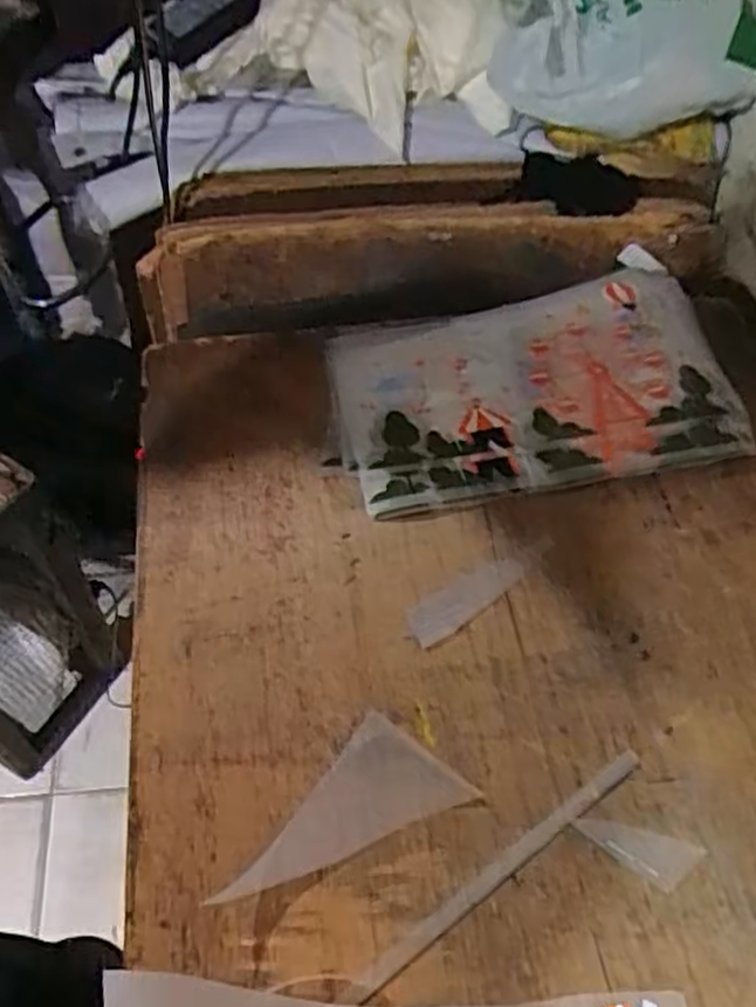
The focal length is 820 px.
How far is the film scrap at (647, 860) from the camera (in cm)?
54.9
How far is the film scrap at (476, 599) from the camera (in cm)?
65.7
